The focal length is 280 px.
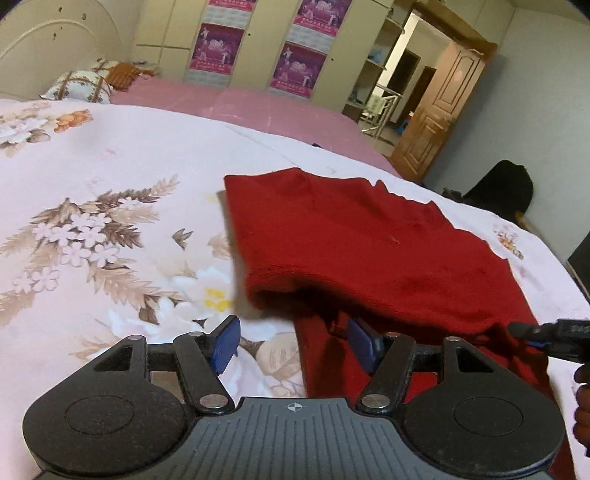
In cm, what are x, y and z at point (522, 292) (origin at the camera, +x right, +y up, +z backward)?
(37.0, -5.9, -33.5)

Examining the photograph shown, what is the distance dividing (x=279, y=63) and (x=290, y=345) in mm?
2468

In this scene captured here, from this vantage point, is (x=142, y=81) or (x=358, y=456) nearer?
(x=358, y=456)

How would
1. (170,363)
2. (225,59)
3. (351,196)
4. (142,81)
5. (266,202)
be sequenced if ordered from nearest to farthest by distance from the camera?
(170,363), (266,202), (351,196), (142,81), (225,59)

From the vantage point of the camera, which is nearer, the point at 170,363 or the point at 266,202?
the point at 170,363

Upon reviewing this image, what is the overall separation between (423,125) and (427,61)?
3344mm

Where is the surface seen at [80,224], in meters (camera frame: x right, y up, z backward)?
(-0.160, 0.023, -0.158)

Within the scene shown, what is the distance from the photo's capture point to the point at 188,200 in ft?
0.723

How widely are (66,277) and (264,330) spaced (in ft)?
0.434

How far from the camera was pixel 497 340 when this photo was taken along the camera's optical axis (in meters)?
0.220

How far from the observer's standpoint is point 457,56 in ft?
6.874

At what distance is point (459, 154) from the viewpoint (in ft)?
7.949

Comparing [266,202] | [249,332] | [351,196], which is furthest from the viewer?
[351,196]

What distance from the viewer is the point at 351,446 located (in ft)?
0.163

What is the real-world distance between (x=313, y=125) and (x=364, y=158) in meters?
0.346

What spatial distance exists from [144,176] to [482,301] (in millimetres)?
384

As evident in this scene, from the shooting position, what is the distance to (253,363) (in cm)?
14.2

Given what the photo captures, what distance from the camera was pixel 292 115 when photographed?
1.346 m

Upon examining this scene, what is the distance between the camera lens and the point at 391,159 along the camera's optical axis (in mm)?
3277

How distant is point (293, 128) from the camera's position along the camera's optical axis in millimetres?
1175

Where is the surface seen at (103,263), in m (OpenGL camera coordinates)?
(-0.125, -0.005, -0.147)

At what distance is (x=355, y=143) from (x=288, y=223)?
129.9cm

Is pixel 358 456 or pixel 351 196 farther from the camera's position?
pixel 351 196
